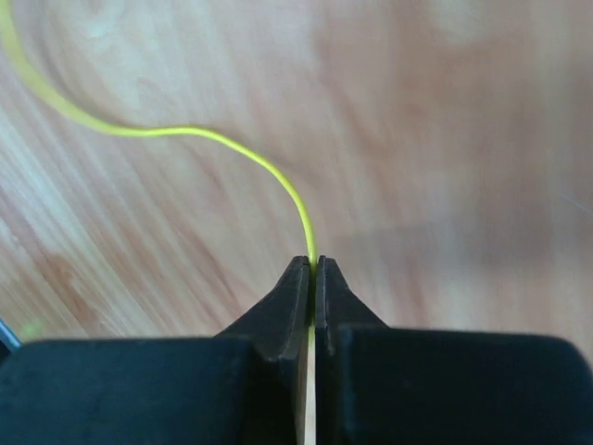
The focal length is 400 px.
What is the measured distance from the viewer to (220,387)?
0.032m

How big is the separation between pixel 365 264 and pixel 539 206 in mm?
78

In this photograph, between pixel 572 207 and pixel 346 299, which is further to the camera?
pixel 572 207

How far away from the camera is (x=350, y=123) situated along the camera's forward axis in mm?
157

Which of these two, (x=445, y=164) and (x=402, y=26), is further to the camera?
(x=445, y=164)

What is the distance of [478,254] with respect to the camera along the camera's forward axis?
6.83 inches

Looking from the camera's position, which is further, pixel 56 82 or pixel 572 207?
pixel 56 82

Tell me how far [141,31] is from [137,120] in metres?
0.037

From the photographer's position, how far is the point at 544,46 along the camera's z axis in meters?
0.130

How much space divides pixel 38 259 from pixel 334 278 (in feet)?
0.644

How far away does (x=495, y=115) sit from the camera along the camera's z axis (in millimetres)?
144

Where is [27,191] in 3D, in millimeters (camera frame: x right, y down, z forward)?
(-139, -16, 209)

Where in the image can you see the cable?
(200, 132)

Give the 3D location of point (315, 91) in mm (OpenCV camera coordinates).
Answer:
(8, -51, 154)

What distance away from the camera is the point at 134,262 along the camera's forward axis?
218 mm

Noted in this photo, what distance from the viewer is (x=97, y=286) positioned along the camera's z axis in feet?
0.766

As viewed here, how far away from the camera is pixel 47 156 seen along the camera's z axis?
0.640 ft

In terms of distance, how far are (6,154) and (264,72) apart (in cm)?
14.1
